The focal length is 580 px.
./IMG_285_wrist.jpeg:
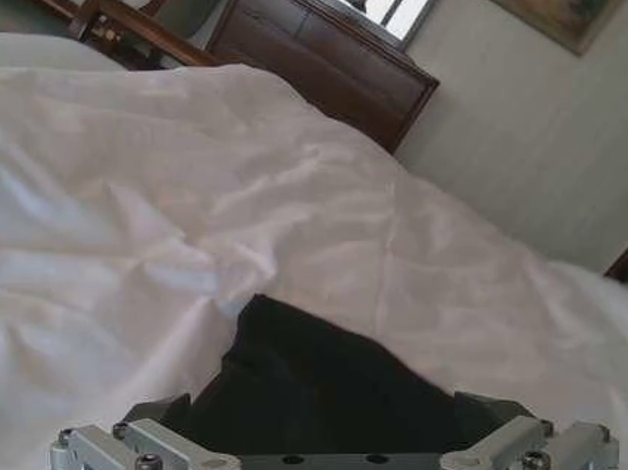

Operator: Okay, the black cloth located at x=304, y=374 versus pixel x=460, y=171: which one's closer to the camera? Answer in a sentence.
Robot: Measured from the camera, the closer of the black cloth located at x=304, y=374 and pixel x=460, y=171 is the black cloth located at x=304, y=374.
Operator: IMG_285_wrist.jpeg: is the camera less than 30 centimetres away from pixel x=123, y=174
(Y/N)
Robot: N
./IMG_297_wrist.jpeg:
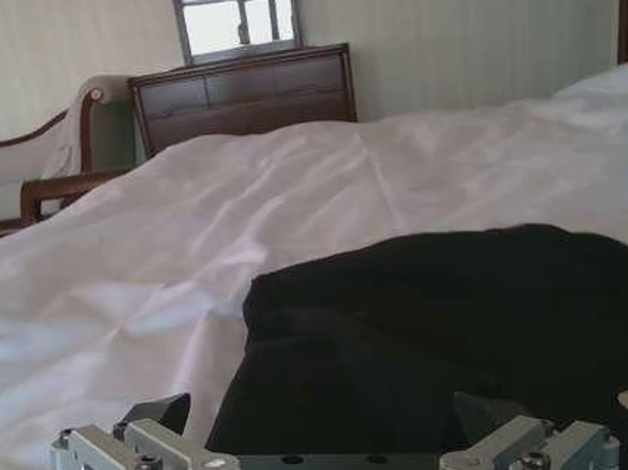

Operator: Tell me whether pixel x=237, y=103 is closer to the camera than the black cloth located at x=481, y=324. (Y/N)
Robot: N
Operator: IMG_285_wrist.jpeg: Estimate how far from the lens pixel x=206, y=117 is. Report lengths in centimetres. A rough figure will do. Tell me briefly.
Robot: The picture puts pixel x=206, y=117 at a depth of 88 centimetres.
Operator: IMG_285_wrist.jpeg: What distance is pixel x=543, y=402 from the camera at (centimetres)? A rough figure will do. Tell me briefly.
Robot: Pixel x=543, y=402 sits 65 centimetres from the camera.
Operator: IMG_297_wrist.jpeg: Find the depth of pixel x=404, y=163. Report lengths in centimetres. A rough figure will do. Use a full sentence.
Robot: The distance between the camera and pixel x=404, y=163 comes out to 81 centimetres.
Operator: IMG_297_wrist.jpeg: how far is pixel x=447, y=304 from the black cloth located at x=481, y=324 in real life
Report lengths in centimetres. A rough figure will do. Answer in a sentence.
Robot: The direct distance between the black cloth located at x=481, y=324 and pixel x=447, y=304 works out to 3 centimetres.
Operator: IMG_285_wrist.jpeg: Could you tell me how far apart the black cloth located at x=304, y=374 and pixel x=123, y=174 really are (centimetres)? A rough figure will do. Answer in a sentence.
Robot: Going straight from the black cloth located at x=304, y=374 to pixel x=123, y=174 covers 27 centimetres.
